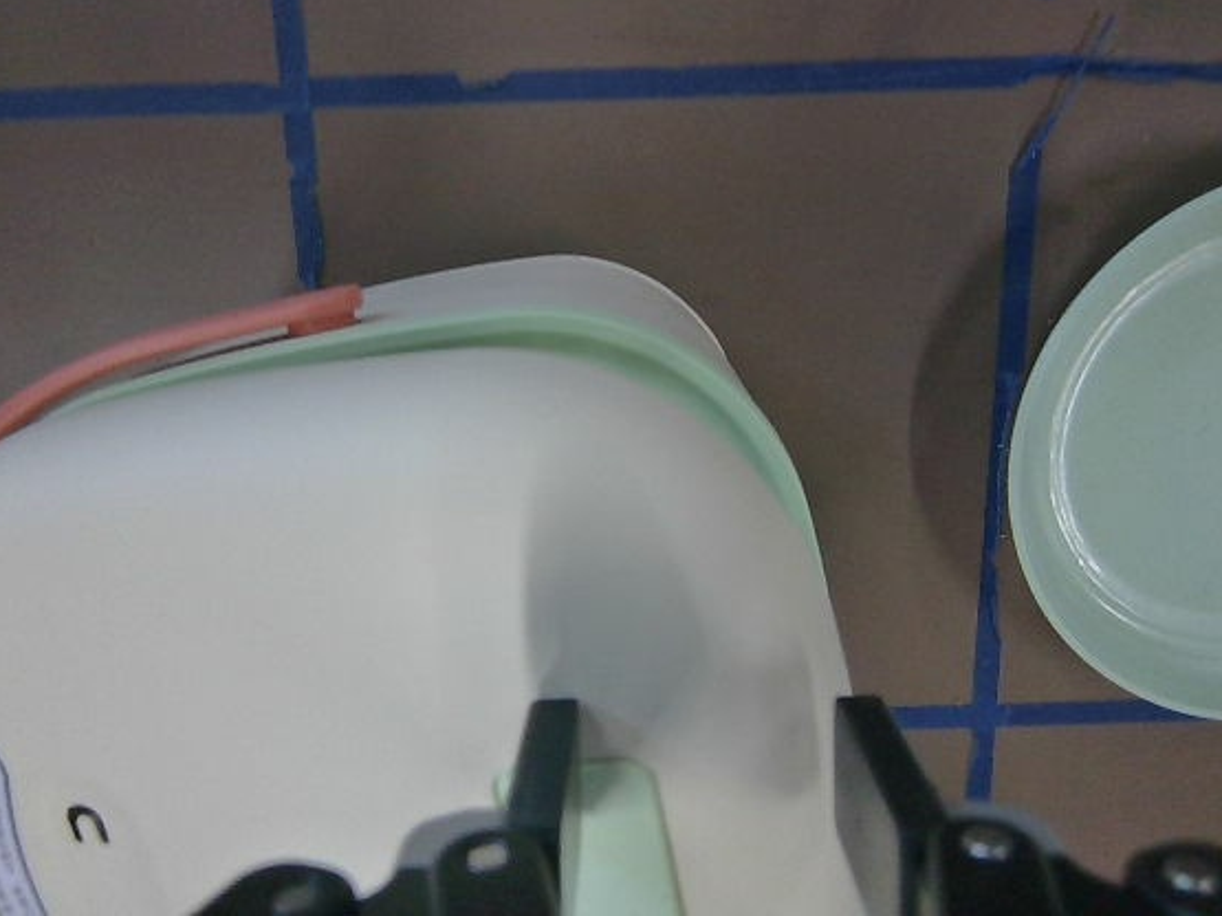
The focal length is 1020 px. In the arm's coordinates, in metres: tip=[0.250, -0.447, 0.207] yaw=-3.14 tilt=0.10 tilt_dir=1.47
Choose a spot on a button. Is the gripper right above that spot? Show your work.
Button: pixel (619, 844)
Where the gripper would land: (705, 743)
Error right in the image ≈ -0.014 m
Error up in the image ≈ -0.014 m
Image right, in the arm's axes = (cos(yaw), sin(yaw)) = (cos(-3.14), sin(-3.14)) = (-1.000, -0.002)
Image up, in the arm's axes = (-sin(yaw), cos(yaw)) = (0.002, -1.000)
Move = error right · image right + error up · image up = -0.014 · (-1.000, -0.002) + (-0.014) · (0.002, -1.000) = (0.014, 0.014) m
Goal = tip + move = (0.250, -0.447) + (0.014, 0.014) = (0.264, -0.433) m
Length of the move = √(0.014² + 0.014²) = 0.01980 m
Lined up (within 0.02 m)? 0.01980 < 0.02, so yes
